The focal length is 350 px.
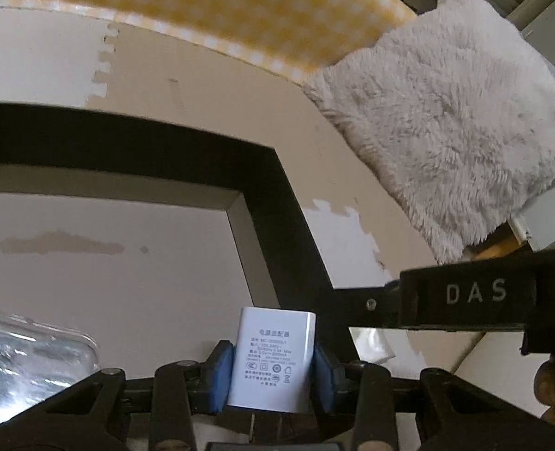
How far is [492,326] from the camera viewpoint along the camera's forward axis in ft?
0.27

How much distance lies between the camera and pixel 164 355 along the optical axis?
0.555 feet

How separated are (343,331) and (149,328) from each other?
105 millimetres

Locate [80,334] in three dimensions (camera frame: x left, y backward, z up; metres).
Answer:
(0.101, -0.148, -0.053)

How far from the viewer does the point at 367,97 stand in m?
0.47

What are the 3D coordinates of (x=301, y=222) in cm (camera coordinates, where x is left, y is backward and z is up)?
(-1.4, -19.9, 0.2)

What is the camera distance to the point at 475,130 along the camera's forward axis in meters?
0.40

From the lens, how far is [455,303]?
3.63 inches

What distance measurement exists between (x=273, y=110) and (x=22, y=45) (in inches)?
12.55

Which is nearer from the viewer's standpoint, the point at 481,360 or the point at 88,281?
the point at 88,281

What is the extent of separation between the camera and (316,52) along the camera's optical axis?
19.91 inches

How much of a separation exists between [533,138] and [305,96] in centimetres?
35.6

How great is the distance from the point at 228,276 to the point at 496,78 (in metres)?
0.44

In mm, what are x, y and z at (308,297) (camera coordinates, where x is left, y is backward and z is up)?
(-17, -186, -40)

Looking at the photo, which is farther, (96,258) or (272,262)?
(272,262)

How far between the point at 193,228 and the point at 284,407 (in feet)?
0.49

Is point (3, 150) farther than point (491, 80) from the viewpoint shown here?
No

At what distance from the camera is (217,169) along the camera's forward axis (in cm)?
22.5

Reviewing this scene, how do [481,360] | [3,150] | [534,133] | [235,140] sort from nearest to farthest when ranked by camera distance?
[3,150]
[235,140]
[481,360]
[534,133]

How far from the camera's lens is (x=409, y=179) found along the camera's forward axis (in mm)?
451

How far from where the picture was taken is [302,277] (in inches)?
7.59

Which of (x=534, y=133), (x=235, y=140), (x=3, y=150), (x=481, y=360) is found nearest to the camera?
(x=3, y=150)

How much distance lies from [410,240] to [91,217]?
38.0 centimetres
